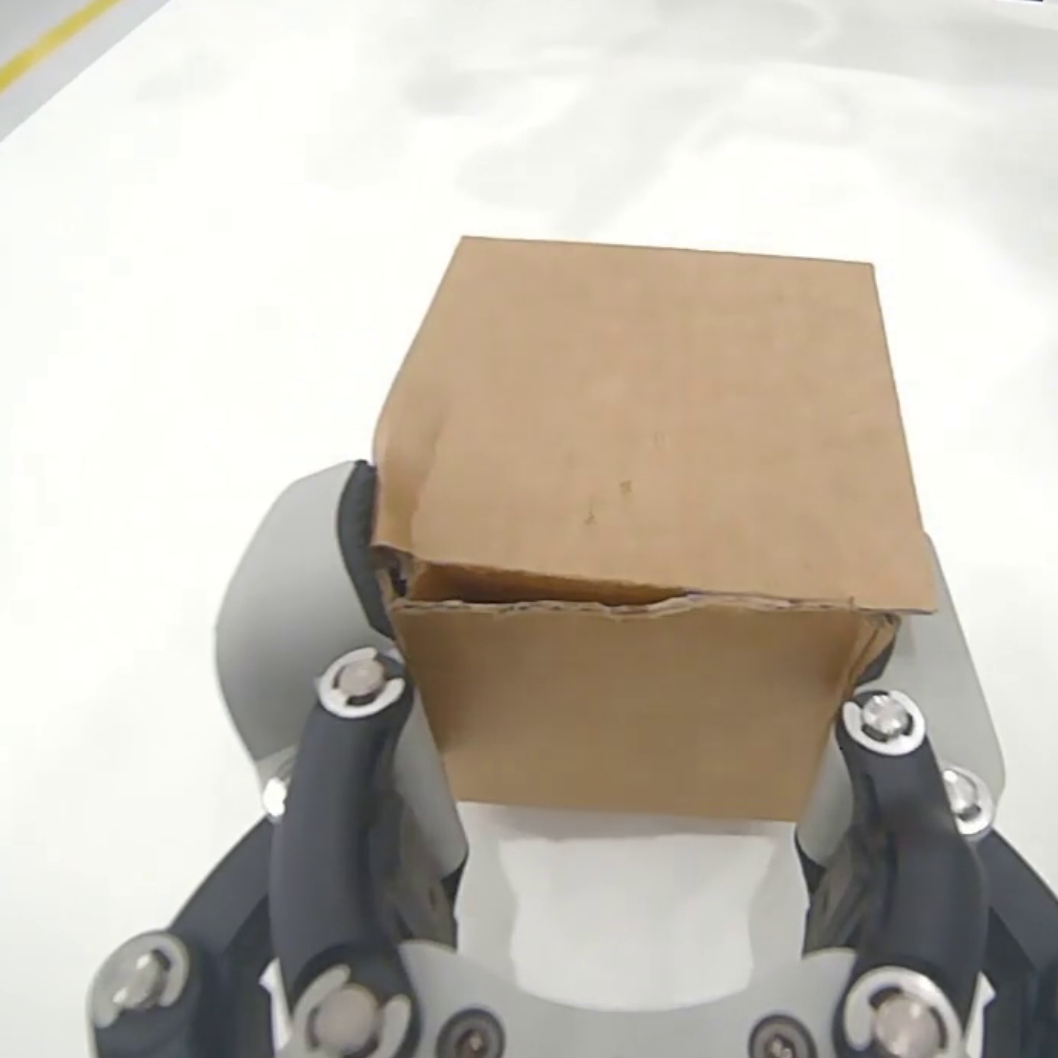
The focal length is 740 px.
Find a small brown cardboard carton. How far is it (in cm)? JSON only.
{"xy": [653, 541], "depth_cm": 10.1}
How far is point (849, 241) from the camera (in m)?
0.290
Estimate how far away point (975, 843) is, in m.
0.083
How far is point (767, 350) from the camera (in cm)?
12.6
